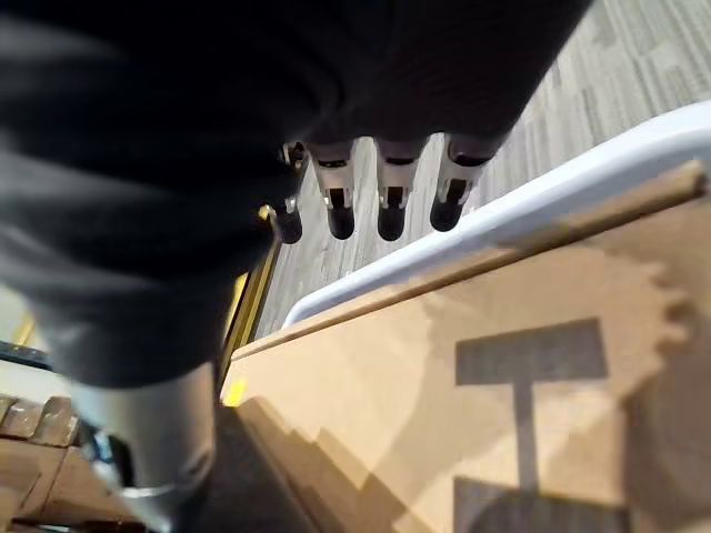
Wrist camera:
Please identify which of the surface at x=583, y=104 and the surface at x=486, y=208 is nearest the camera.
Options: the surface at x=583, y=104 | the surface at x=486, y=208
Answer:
the surface at x=486, y=208
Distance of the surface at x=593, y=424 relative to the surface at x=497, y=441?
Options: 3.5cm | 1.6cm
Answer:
3.5cm
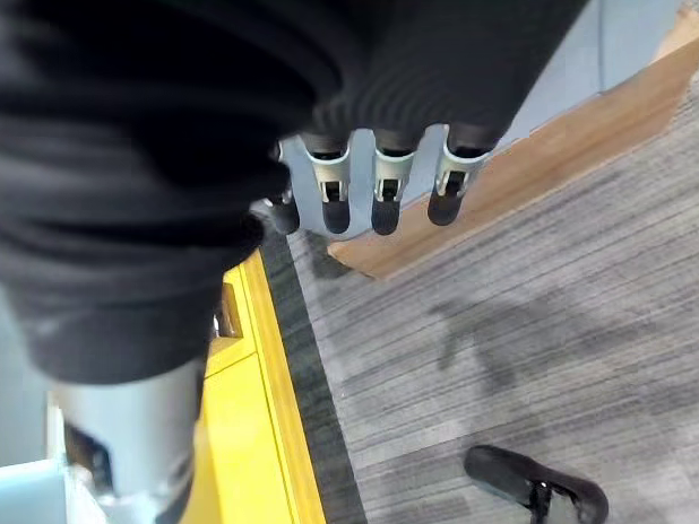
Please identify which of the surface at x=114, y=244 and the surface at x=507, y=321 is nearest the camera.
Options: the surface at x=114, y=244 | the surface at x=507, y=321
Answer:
the surface at x=114, y=244
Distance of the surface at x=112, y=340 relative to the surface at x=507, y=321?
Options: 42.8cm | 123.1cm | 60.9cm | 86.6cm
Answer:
60.9cm
